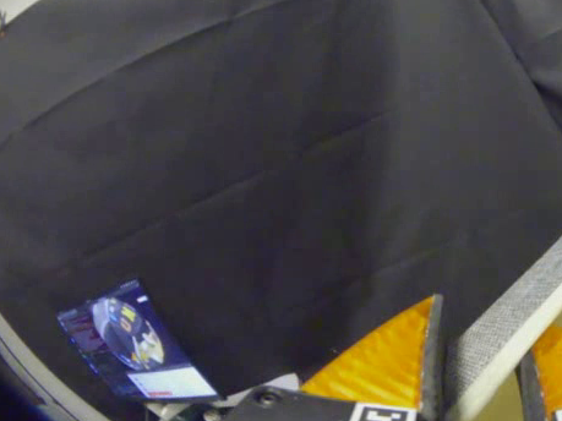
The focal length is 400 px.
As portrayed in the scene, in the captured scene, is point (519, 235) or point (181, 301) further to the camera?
point (181, 301)

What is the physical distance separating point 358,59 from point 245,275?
625mm

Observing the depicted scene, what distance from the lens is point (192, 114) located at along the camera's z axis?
877mm

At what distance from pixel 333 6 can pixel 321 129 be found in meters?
0.349

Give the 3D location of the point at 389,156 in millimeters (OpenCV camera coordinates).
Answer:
(244, -140, 844)

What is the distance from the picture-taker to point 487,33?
31.03 inches

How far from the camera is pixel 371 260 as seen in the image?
87.8cm

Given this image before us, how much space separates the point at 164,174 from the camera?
35.19 inches

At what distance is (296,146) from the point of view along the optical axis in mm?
864

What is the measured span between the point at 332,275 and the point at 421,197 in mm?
292

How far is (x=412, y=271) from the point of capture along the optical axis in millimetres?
854

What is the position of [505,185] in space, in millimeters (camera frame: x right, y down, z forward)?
(506, -57, 792)

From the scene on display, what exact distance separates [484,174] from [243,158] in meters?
0.551

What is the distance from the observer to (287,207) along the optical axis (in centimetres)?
87.7

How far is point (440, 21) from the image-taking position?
0.810 meters

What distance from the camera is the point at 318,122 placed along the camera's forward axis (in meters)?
0.857

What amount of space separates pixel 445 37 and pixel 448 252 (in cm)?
60.0

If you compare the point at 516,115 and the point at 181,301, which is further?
the point at 181,301

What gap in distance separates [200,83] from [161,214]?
34.4cm

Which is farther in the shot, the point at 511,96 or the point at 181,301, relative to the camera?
the point at 181,301

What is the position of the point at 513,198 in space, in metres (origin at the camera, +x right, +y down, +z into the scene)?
(0.526, -0.019, 0.790)
